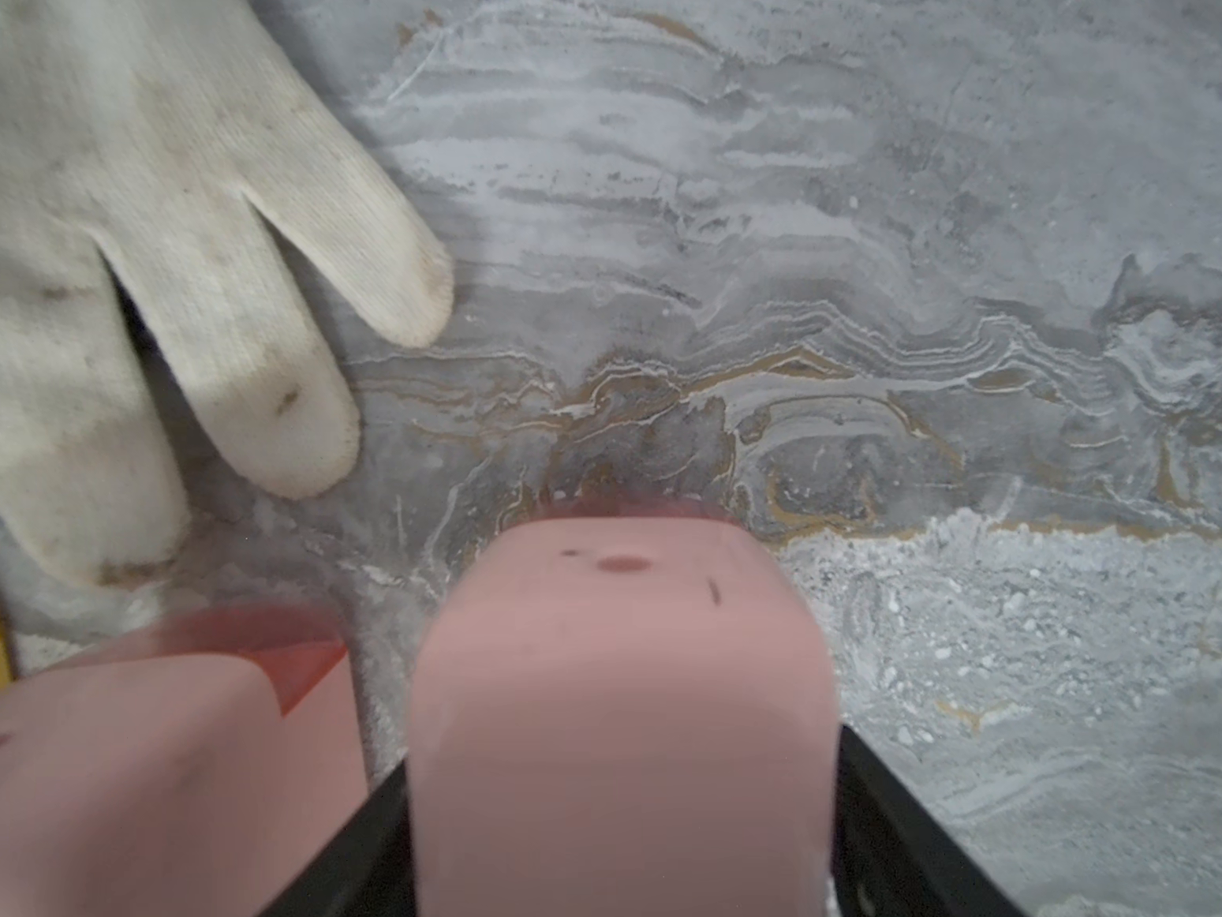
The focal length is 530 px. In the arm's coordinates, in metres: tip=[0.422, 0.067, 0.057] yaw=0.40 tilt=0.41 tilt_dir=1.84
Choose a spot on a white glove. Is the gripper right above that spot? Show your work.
White glove: pixel (117, 123)
Where the gripper would land: (637, 656)
Offset right in the picture ≈ -0.105 m
Offset up in the picture ≈ 0.112 m
Picture right, in the arm's axes = (cos(yaw), sin(yaw)) = (cos(0.40), sin(0.40)) = (0.921, 0.389)
Picture up, in the arm's axes = (-sin(yaw), cos(yaw)) = (-0.389, 0.921)
Move = offset right × picture right + offset up × picture up = -0.105 × (0.921, 0.389) + 0.112 × (-0.389, 0.921) = (-0.140, 0.062) m
Goal = tip + move = (0.422, 0.067) + (-0.140, 0.062) = (0.282, 0.129) m
Distance to move = √((-0.140)² + 0.062²) = 0.153 m
Lined up (within 0.02 m)? 0.153 ≥ 0.02, so no
